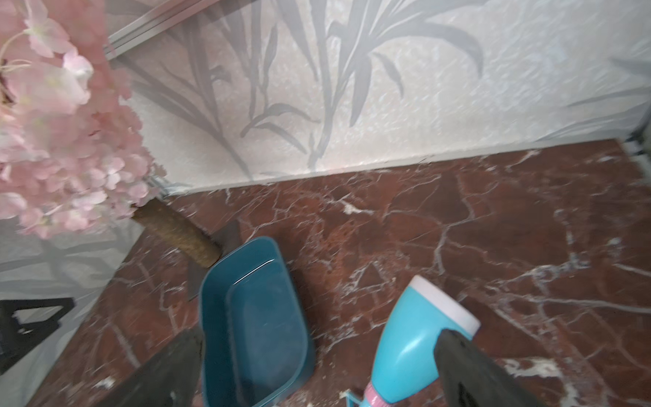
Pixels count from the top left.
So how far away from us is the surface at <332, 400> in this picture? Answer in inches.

around 13.4 inches

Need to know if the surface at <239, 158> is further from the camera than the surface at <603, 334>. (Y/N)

Y

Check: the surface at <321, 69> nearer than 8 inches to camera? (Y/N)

N

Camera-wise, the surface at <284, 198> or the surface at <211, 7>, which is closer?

the surface at <211, 7>

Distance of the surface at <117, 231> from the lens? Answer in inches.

around 29.6 inches

